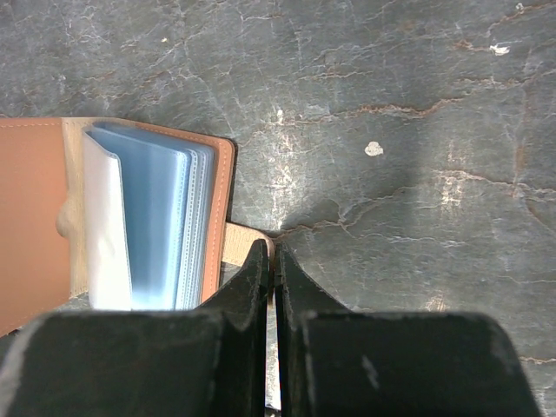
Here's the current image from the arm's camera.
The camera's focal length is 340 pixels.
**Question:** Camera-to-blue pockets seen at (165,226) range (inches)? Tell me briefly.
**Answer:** Roughly 6.3in from the viewpoint.

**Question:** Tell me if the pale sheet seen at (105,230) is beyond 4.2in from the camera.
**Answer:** yes

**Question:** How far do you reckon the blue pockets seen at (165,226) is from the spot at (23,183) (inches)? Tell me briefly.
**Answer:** Around 2.4in, point to point.

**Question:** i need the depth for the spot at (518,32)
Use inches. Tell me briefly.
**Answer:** Depth: 4.7in.

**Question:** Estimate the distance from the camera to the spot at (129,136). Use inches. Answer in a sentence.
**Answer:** I'd say 6.2in.

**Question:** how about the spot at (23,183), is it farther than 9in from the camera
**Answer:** no

